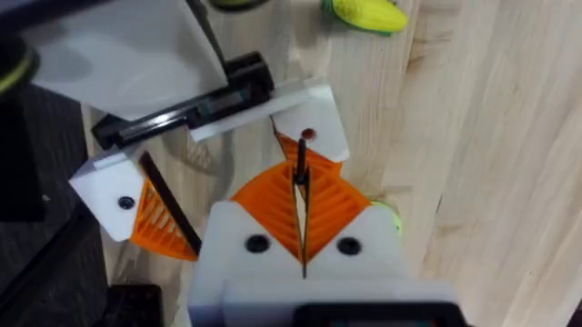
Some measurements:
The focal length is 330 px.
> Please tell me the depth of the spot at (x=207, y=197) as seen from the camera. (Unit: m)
approximately 0.416 meters
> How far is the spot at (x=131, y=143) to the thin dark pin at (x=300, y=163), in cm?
approximately 9.7 centimeters
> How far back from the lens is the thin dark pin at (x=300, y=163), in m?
approximately 0.188 meters
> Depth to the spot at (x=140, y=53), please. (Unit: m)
approximately 0.115 meters
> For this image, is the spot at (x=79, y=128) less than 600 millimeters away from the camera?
nope
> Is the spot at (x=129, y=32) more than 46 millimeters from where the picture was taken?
yep
